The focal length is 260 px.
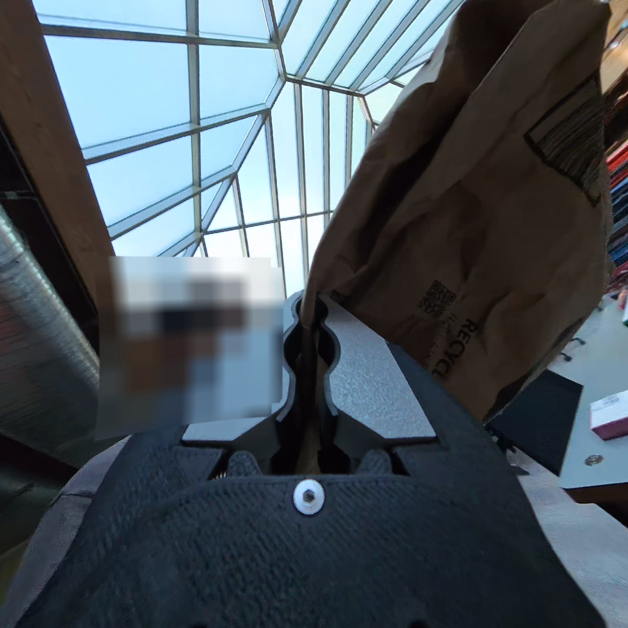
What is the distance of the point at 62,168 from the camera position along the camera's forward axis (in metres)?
1.245

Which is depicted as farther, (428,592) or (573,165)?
(573,165)

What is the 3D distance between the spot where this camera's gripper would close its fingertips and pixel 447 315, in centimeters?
7.5

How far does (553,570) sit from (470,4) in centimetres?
16.3

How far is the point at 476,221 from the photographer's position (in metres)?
0.131

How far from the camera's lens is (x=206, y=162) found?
4.107m

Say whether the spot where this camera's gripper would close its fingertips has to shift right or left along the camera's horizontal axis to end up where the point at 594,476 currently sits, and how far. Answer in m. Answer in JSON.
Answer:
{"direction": "right", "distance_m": 0.549}

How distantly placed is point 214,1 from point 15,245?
3.600 meters

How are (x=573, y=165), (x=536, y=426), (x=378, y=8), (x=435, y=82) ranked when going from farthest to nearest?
(x=378, y=8) > (x=536, y=426) > (x=573, y=165) > (x=435, y=82)

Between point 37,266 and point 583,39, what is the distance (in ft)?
6.309

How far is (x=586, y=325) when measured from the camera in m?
1.245

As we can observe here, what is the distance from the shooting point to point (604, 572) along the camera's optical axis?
3.972 ft

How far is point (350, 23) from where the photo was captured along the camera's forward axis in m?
4.348

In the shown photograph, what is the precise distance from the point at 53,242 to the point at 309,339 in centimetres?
210.2

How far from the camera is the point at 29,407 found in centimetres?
180.2

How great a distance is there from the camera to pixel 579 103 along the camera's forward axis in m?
0.108

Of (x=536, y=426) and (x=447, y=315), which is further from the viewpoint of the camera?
(x=536, y=426)

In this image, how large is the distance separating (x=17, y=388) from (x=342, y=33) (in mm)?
6366

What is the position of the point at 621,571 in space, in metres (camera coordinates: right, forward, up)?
(1.371, 1.173, -1.148)

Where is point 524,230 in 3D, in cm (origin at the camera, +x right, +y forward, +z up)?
(10.4, 13.1, 4.2)

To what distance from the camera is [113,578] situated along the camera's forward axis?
0.134 ft

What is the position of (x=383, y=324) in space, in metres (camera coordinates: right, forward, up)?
(0.037, 0.140, -0.006)

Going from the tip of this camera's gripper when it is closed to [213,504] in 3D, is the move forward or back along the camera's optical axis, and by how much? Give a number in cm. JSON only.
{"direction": "back", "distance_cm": 10.4}

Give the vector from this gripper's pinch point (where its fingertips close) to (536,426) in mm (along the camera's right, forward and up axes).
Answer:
(643, 605, -336)

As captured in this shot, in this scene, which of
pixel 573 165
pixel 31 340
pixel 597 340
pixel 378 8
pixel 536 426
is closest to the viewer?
pixel 573 165

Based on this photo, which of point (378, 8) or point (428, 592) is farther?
point (378, 8)

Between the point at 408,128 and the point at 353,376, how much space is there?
98 mm
